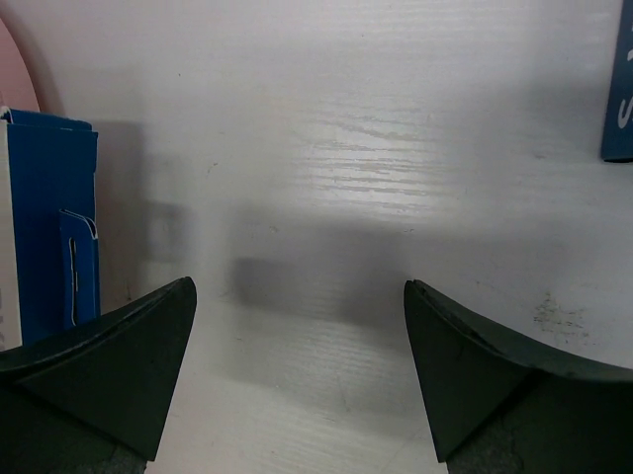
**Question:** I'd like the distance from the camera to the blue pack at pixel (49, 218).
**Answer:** 142 millimetres

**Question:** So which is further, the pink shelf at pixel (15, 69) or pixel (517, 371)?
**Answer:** The pink shelf at pixel (15, 69)

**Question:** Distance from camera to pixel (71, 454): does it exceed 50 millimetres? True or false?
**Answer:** True

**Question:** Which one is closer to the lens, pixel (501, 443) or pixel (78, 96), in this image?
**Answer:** Pixel (501, 443)

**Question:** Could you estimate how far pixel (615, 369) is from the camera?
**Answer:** 67 millimetres

